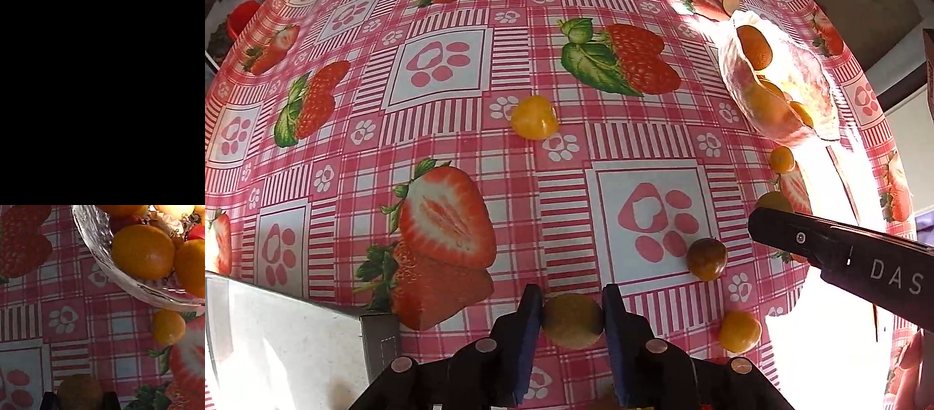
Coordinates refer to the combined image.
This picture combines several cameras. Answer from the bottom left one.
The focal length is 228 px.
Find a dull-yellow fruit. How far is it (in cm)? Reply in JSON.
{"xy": [79, 399], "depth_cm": 10.8}
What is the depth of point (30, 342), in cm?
15.0
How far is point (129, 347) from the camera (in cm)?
13.5
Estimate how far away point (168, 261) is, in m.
0.109
